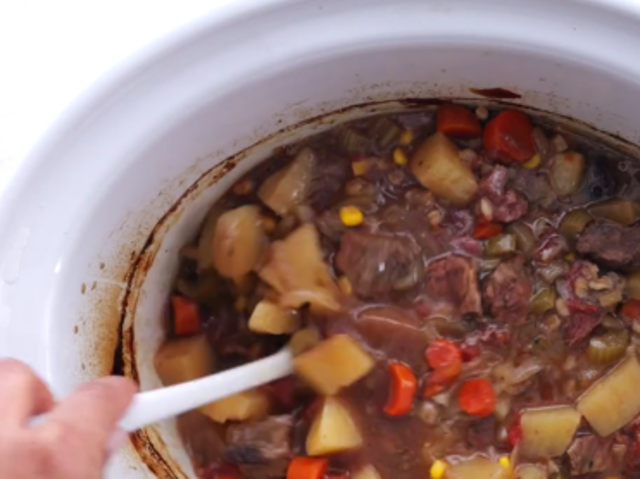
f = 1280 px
- depth reading for the potato chunk at <301, 271> (millimetres): 479
- the chunk of beef at <380, 262> width (millimetres): 25
- the potato chunk at <301, 271> grip opening (millimetres): 21
